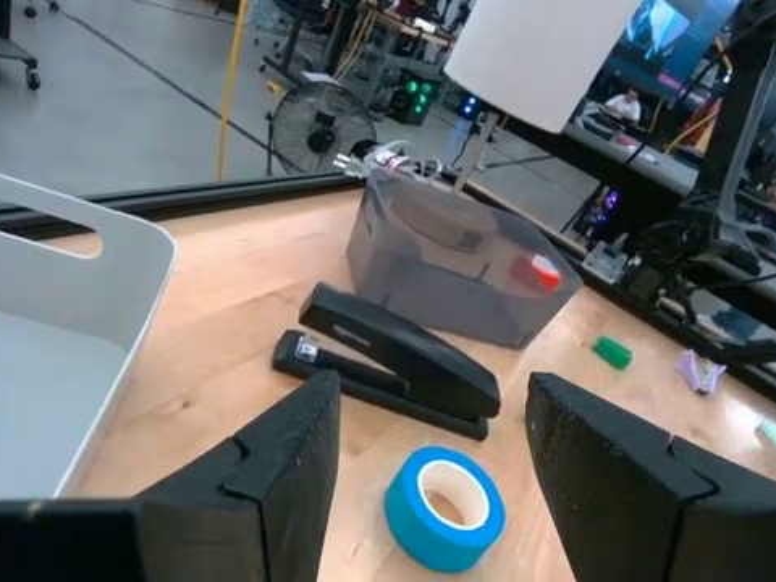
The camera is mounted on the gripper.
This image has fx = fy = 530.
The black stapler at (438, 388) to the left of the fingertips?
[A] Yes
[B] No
B
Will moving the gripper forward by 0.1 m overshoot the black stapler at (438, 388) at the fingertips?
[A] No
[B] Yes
A
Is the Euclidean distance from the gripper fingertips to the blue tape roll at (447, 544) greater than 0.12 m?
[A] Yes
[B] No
A
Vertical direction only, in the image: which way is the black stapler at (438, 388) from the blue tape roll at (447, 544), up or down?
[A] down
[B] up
B
